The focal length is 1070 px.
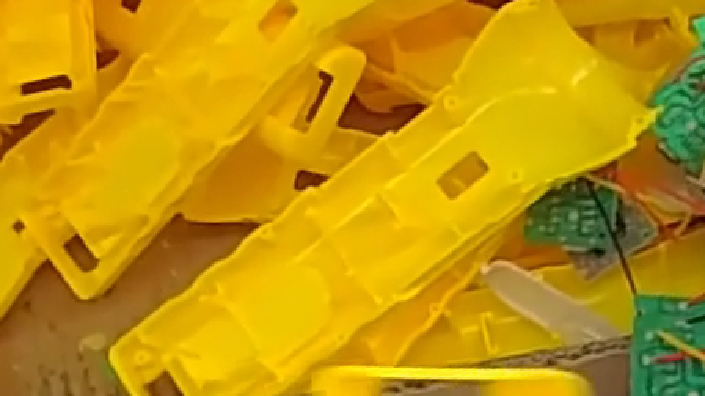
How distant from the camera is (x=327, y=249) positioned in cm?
31.0

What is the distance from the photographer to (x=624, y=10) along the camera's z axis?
0.39m

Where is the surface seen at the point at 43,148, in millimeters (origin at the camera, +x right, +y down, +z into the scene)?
(-114, -18, 393)

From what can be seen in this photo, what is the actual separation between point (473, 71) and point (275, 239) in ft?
0.24

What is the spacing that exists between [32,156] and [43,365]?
77 millimetres

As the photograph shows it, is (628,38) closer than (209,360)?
No

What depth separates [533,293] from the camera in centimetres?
31.9

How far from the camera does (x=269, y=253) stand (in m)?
0.31

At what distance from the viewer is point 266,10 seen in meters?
0.34

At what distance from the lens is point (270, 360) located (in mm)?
306

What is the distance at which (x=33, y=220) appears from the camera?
37.6 cm

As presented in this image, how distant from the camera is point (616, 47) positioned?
0.41m

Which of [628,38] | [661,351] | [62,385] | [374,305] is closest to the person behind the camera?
[661,351]

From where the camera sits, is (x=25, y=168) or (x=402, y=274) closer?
(x=402, y=274)

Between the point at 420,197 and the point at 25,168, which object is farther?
the point at 25,168

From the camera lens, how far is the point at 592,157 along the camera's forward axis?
0.958ft

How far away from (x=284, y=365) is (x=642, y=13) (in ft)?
0.62

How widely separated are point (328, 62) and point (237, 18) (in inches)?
1.32

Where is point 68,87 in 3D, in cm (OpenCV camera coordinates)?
(-9.8, -3.8, 36.6)

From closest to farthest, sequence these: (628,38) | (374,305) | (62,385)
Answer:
(374,305) → (62,385) → (628,38)

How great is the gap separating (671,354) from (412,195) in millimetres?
85

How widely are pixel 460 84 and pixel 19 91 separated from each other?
0.520ft

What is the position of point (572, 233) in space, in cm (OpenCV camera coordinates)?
(6.6, 1.1, 32.2)
